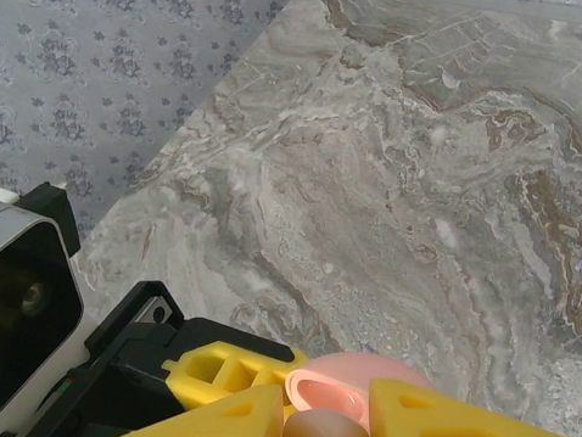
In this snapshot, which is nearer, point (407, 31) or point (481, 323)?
point (481, 323)

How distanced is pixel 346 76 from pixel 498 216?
10.76 inches

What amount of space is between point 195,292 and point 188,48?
1.285ft

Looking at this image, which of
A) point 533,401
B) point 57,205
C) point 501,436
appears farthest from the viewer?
point 533,401

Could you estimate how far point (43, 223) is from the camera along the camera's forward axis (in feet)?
0.377

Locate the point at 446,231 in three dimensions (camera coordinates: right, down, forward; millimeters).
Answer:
(137, 12, 411)

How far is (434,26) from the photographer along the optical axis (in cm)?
54.6

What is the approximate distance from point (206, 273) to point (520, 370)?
0.329 metres

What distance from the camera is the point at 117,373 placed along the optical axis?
0.150m

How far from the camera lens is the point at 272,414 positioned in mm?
79

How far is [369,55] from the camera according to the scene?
0.576 m

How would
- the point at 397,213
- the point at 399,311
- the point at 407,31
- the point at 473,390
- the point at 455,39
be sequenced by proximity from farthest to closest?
the point at 407,31 → the point at 455,39 → the point at 397,213 → the point at 399,311 → the point at 473,390

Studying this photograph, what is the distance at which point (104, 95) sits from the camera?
672 millimetres

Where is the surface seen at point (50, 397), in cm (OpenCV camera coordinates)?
(-7.2, 5.4, 14.5)

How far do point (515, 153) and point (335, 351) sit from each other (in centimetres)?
23.7

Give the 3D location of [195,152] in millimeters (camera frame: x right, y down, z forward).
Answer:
(-128, -88, 651)

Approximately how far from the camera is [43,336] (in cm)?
12.6

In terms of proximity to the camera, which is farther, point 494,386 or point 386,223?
point 386,223

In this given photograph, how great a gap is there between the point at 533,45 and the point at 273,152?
30.2 centimetres

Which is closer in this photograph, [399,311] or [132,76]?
[399,311]

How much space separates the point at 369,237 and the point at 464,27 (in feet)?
0.891

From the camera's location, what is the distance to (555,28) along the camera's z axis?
458mm

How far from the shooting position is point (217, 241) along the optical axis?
1.792 ft
